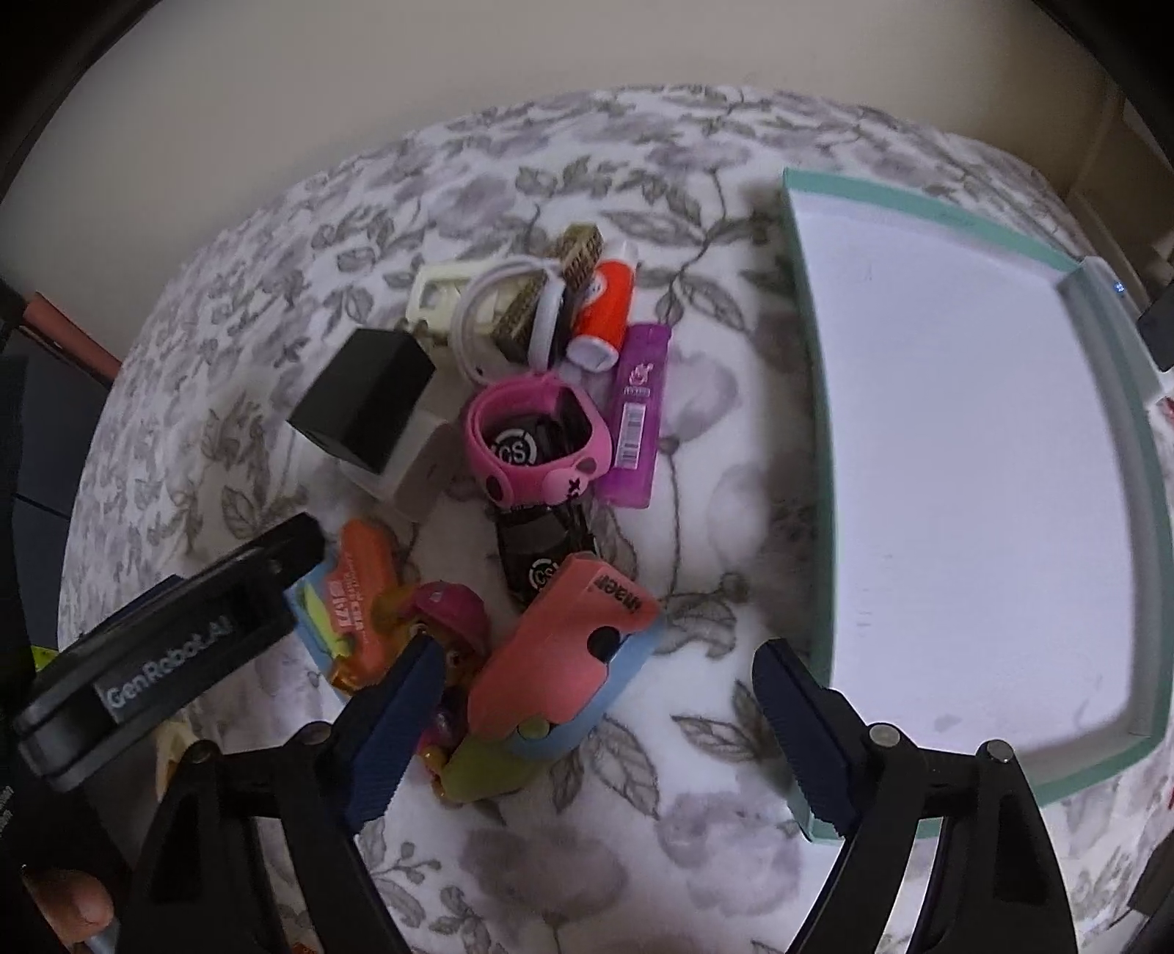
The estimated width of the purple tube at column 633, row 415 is 0.8 in.
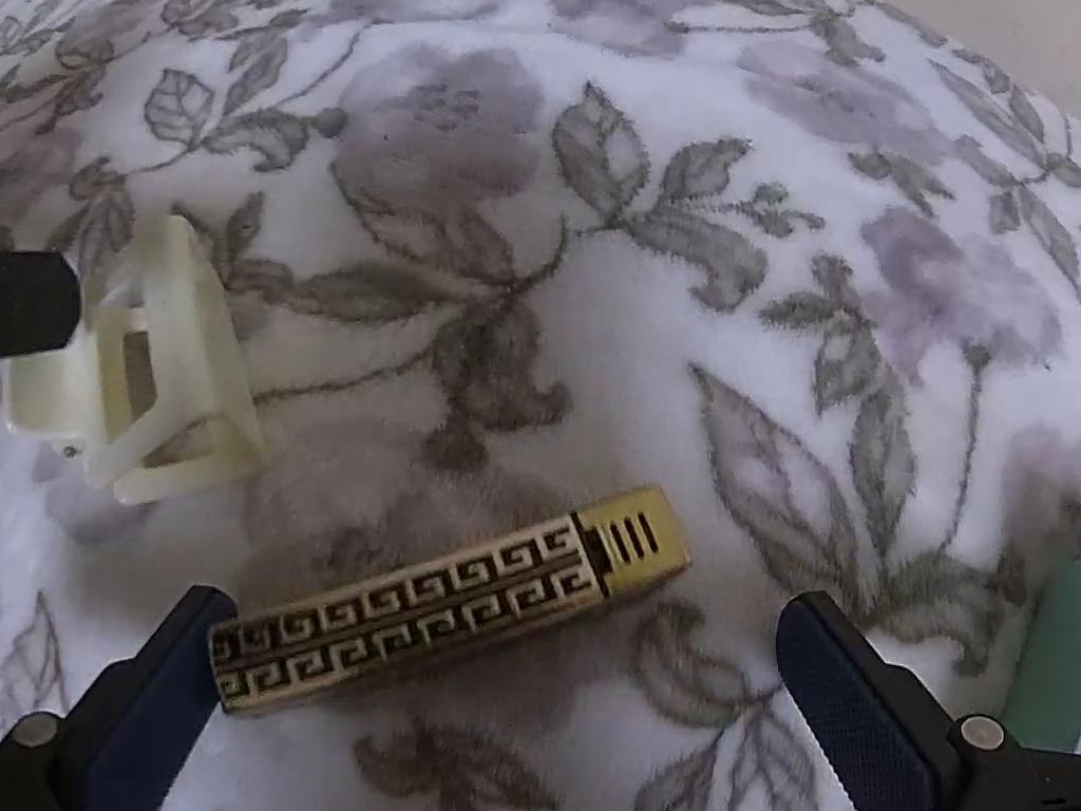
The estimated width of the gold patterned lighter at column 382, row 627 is 0.6 in.
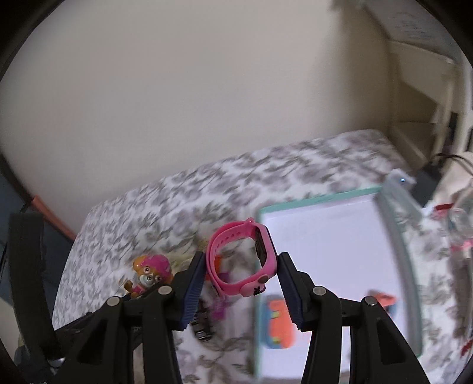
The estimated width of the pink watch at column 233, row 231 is 1.8 in.
